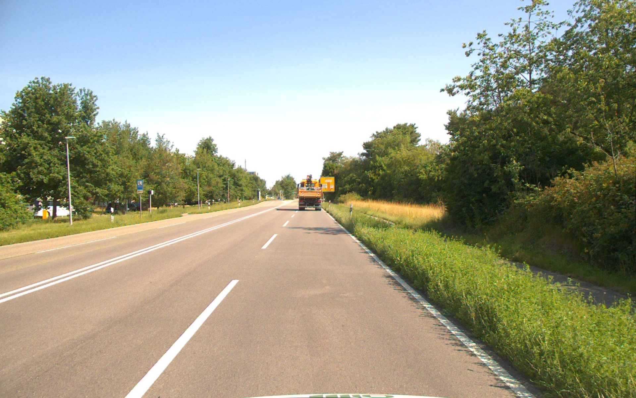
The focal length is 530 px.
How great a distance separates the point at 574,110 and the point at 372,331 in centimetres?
1510

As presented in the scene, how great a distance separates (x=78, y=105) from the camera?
43.6m

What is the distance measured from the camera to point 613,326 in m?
5.21

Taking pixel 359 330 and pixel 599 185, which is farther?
pixel 599 185

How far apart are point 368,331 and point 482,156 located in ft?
47.1

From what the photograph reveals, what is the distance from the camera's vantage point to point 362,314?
7073 mm

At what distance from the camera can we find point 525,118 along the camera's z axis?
18.6m

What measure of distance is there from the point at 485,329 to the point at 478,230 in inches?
618

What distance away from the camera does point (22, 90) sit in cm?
4071

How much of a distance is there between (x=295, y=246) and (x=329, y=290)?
25.2ft

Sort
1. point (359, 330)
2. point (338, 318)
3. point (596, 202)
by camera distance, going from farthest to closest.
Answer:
point (596, 202) > point (338, 318) > point (359, 330)

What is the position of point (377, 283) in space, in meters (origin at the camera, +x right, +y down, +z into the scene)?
(0.96, 1.49, 9.56)

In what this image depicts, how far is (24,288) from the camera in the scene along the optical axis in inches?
346

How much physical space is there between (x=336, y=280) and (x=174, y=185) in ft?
211

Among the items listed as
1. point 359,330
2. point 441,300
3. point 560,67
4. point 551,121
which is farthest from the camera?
point 560,67

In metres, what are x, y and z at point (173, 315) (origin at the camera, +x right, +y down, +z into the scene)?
(-1.94, 1.47, 6.93)

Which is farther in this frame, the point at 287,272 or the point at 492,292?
the point at 287,272

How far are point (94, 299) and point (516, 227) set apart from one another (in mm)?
13499

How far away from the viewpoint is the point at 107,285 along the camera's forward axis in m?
9.10

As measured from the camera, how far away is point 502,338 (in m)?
5.53

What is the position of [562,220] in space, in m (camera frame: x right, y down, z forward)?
(6.70, 0.65, 15.00)

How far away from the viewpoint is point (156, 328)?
625cm

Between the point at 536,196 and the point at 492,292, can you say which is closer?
the point at 492,292
